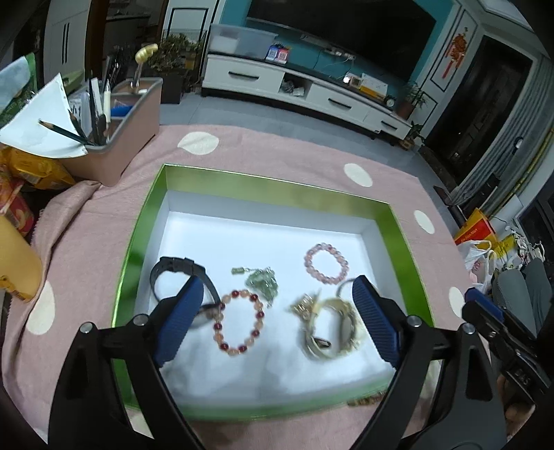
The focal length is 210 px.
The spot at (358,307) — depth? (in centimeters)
roughly 10.6 centimeters
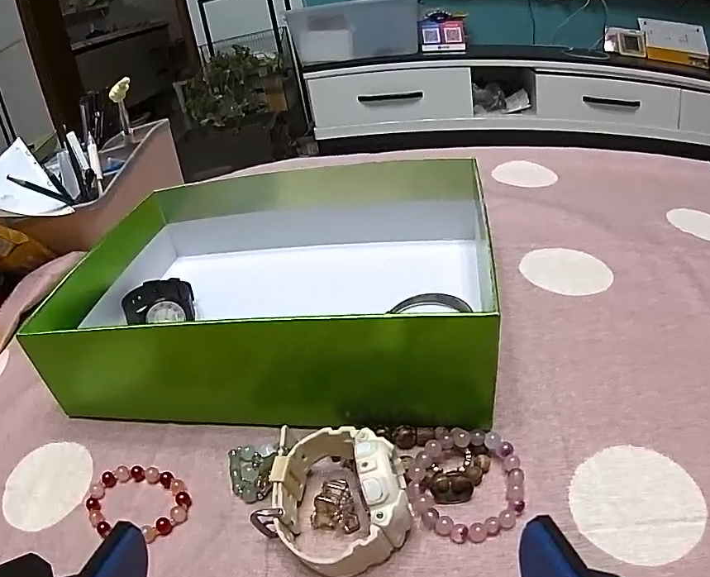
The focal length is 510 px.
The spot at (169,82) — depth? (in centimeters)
roughly 357.7 centimeters
